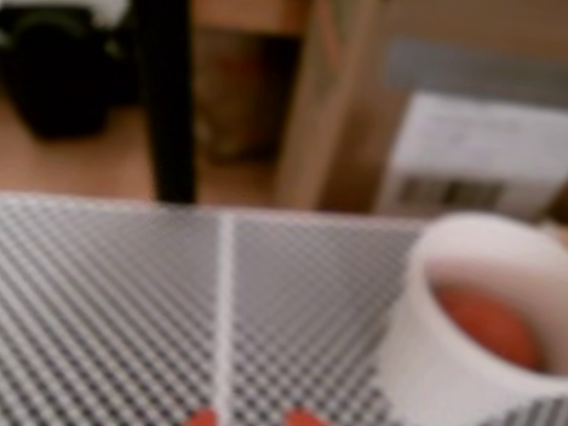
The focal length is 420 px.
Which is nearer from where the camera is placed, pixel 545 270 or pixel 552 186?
pixel 545 270

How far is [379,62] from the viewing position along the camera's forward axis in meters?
0.405

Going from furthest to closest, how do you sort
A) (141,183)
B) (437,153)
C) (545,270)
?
(141,183)
(437,153)
(545,270)

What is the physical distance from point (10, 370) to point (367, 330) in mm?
218

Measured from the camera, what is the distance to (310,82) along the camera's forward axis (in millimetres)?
598

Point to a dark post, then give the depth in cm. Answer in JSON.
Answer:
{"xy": [158, 63], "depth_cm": 25.2}

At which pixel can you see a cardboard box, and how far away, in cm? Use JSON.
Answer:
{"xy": [487, 74], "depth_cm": 42.4}

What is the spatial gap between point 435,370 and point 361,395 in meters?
0.069

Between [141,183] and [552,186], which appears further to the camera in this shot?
[141,183]

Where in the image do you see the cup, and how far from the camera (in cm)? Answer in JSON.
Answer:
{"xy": [439, 372], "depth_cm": 19.8}

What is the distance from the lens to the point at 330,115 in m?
0.479

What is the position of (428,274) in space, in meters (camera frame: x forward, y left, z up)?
(0.229, -0.077, -0.033)

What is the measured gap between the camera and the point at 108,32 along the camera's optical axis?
1.228m

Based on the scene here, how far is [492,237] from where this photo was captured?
22.2 cm

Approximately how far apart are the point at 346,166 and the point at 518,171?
207mm

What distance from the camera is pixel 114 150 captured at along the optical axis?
1.199 m

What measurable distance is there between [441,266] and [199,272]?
16.0cm

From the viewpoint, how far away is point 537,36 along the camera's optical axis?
401 mm

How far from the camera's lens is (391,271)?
1.079 ft

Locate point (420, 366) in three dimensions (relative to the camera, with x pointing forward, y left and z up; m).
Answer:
(0.206, -0.067, -0.075)
